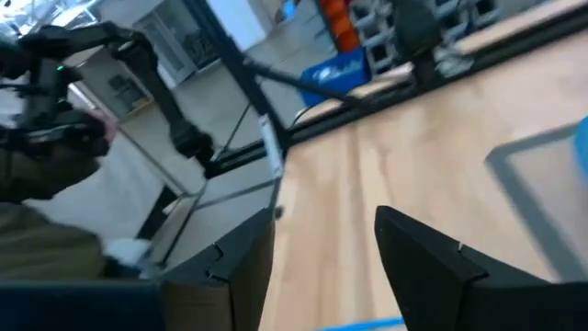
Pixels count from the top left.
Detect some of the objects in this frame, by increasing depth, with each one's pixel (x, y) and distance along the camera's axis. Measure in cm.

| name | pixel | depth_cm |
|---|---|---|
| blue round object | [581, 139] | 31.3 |
| blue plastic bin | [349, 81] | 224.7 |

